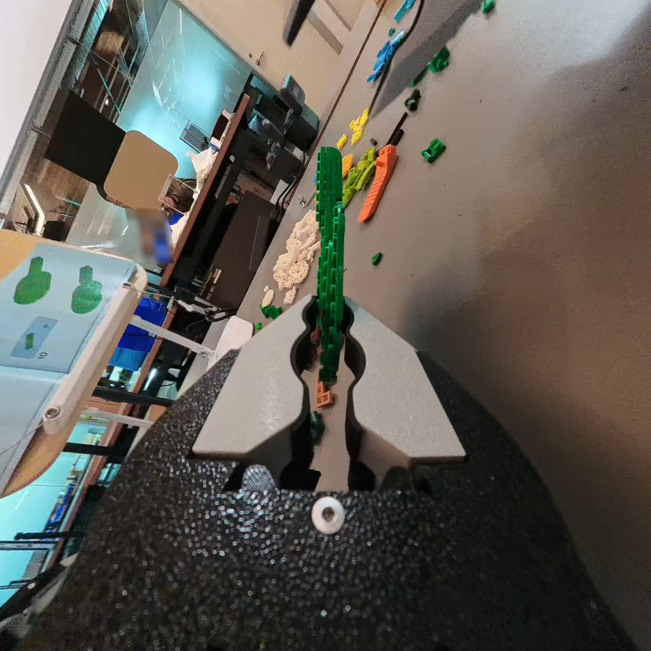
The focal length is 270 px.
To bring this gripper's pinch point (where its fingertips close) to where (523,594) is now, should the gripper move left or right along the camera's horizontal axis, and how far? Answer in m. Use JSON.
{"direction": "right", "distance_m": 0.029}

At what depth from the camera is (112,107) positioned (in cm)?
297.0

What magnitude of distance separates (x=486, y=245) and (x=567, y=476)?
0.107m

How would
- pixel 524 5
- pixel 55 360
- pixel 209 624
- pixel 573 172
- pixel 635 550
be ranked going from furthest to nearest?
pixel 55 360, pixel 524 5, pixel 573 172, pixel 635 550, pixel 209 624

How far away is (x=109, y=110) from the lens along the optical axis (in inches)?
117.19

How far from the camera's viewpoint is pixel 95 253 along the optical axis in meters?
0.428

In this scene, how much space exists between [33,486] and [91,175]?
4289 mm

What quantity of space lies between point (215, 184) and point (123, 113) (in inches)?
99.44

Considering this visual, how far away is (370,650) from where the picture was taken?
36 mm

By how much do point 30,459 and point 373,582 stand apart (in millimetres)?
386

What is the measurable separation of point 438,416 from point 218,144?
2166 millimetres

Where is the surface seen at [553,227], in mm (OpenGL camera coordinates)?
(101, 43, -121)

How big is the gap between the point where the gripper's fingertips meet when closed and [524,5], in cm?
24.8

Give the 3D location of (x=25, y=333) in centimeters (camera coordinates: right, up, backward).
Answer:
(-35.7, -0.9, -32.5)

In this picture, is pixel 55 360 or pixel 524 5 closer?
pixel 524 5

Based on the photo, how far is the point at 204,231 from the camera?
62.00 inches

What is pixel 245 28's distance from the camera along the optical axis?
3.171m

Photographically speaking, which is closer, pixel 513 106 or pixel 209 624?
pixel 209 624

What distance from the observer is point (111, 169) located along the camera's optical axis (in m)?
1.289

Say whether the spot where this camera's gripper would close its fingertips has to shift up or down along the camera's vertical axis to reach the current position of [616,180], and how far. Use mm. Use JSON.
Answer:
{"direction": "up", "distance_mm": 42}

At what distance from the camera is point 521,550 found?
48mm

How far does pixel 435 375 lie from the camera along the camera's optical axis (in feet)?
0.279

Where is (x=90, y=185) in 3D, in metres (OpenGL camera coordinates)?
(-2.661, 1.581, -3.095)

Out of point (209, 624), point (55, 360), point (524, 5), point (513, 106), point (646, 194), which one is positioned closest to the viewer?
point (209, 624)

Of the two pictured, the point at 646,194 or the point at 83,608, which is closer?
the point at 83,608

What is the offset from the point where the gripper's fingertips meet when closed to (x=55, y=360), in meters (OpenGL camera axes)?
(-0.318, -0.057, -0.169)

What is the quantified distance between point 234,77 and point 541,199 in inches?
177.03
